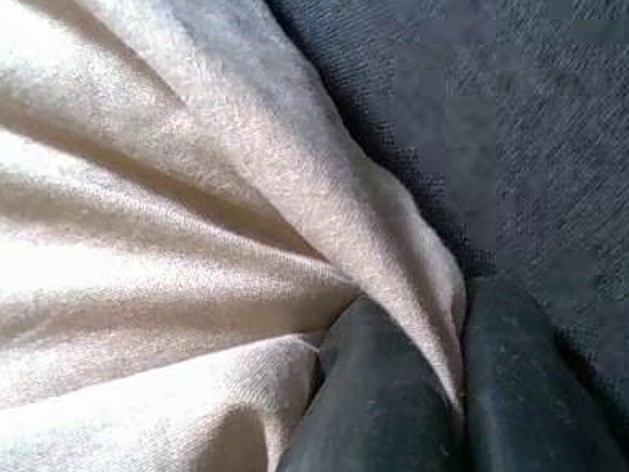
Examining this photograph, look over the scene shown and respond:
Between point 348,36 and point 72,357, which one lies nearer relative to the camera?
point 72,357

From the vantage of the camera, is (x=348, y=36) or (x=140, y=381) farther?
(x=348, y=36)

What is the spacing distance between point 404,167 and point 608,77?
0.04 m

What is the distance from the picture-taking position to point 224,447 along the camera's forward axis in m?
0.07

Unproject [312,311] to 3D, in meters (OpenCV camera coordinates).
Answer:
(0.000, 0.010, 0.085)

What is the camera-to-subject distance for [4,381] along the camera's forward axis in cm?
8.6

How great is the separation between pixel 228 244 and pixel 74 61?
0.03 m

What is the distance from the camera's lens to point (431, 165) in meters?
0.10

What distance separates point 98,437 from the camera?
0.249 ft

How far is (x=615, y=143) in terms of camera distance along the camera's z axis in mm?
74

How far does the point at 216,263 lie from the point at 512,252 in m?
0.04

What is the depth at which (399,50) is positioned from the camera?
0.322 feet

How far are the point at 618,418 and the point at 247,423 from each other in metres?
0.05

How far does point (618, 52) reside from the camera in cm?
7.2

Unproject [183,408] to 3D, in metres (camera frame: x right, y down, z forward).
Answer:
(-0.015, 0.021, 0.077)

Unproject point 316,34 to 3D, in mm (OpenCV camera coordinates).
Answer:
(1, -35, 113)

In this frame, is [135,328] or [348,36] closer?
[135,328]

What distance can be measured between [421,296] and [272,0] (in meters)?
0.07

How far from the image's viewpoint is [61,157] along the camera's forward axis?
0.308 ft

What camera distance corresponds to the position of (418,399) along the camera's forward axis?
2.40 inches

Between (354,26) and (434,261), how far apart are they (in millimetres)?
45
